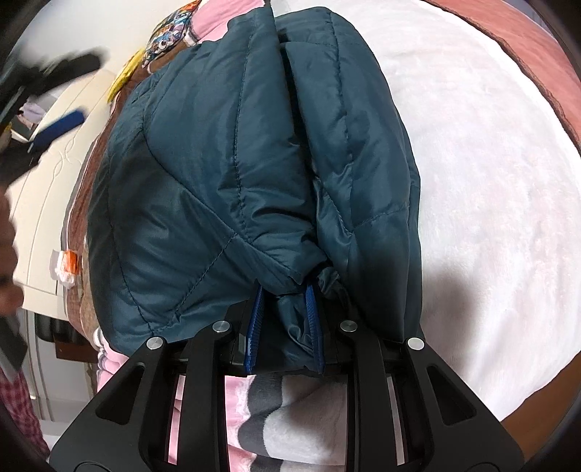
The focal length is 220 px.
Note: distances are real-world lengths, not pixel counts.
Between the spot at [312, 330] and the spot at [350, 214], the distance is 4.7 cm.
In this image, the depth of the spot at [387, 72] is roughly 15.6 cm.
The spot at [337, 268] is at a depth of 9.0 cm.
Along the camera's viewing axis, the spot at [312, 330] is 7.7 cm out.
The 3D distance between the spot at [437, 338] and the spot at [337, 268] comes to 7.8 cm.
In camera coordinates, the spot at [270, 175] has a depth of 9.4 cm.
